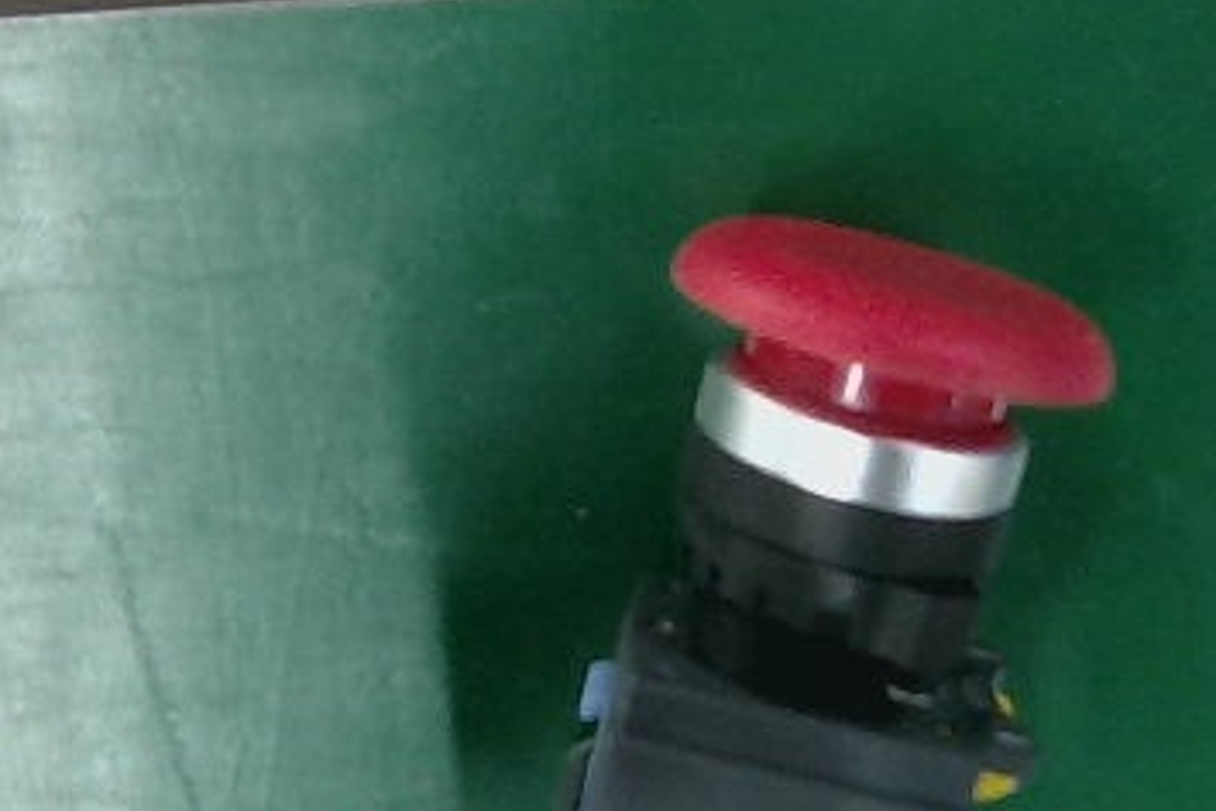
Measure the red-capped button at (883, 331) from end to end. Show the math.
Real span ≈ 4.3 cm
Edges: (674, 272), (1104, 395)
Span in the image = √((1104 − 674)² + (395 − 272)²) = 447 px
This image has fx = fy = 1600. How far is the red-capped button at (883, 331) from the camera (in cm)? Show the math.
Distance from the camera = focal length × real span ÷ span in the image = 1600 × 4.3 ÷ 447 = 15.4 cm
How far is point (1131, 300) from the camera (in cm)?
16.2
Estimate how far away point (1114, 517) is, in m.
0.165
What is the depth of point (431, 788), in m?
0.168
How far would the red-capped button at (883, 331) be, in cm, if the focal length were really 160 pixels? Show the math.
Distance from the camera = focal length × real span ÷ span in the image = 160 × 4.3 ÷ 447 = 1.5 cm
